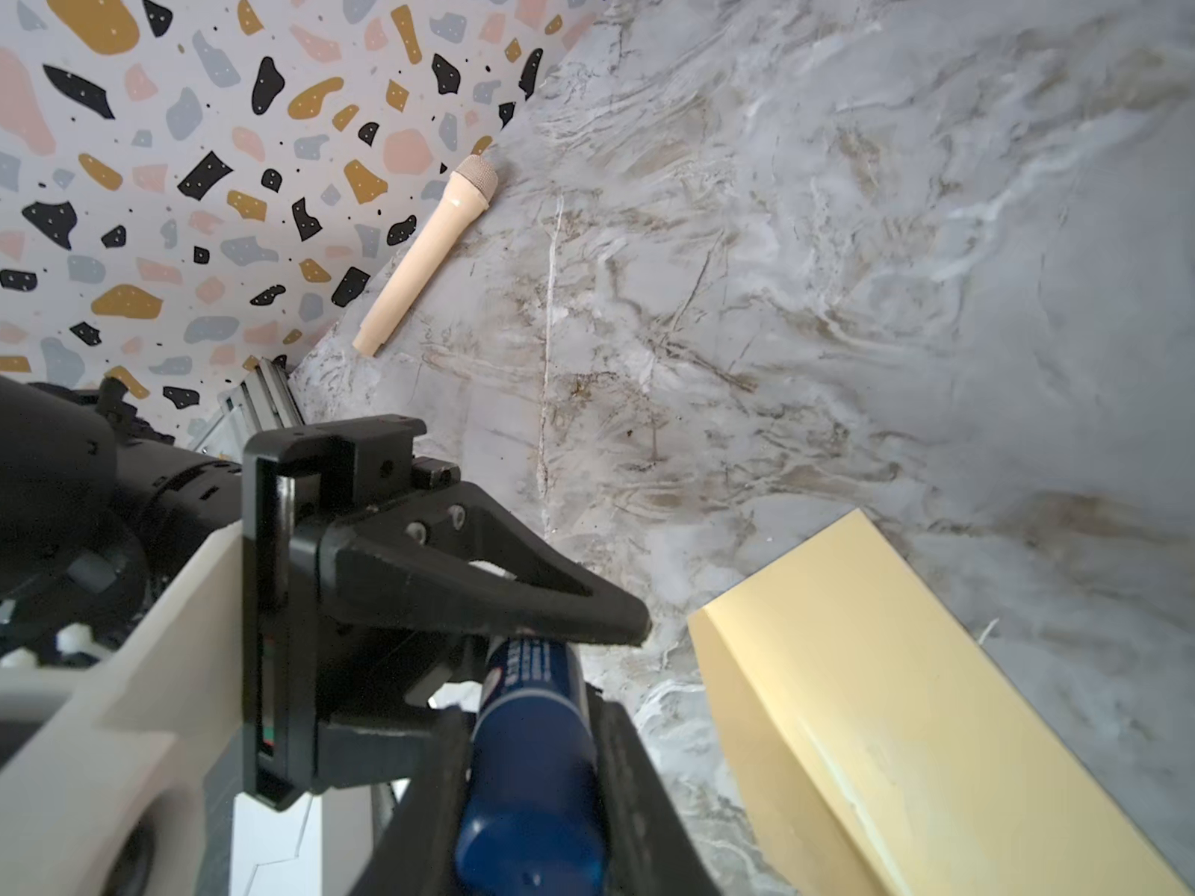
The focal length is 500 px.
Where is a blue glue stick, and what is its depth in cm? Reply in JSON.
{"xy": [532, 829], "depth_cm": 6.5}
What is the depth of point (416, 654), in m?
0.145
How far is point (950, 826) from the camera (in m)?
0.247
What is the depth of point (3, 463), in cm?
12.8
